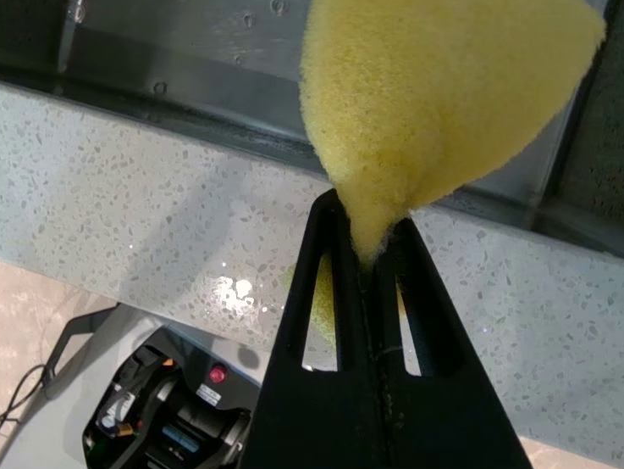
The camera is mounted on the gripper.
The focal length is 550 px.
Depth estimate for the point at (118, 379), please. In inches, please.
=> Approximately 41.1 in
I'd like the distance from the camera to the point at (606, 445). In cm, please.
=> Approximately 28.1 cm
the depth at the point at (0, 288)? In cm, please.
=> Approximately 133.8 cm
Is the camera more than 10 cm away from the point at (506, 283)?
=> Yes
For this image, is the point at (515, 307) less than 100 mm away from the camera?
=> No
